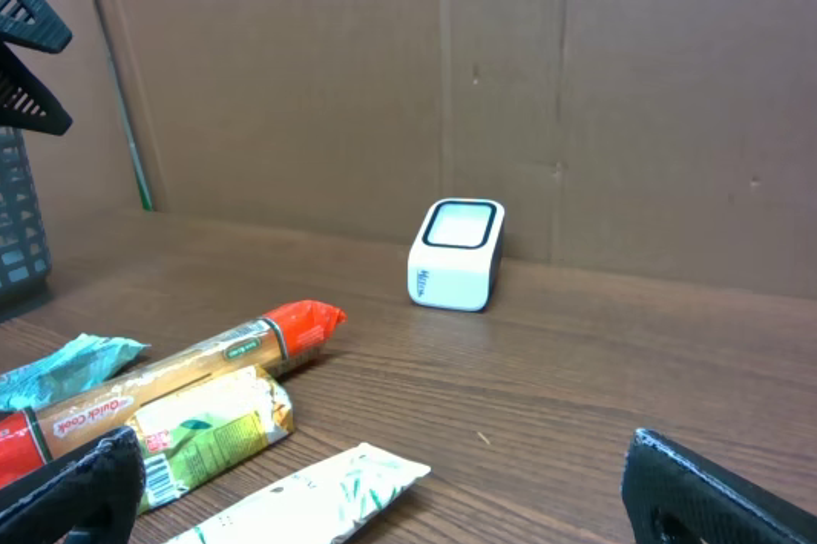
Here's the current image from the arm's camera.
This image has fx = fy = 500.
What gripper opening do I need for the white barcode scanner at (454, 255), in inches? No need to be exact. 4
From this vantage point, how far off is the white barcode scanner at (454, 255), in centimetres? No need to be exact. 52
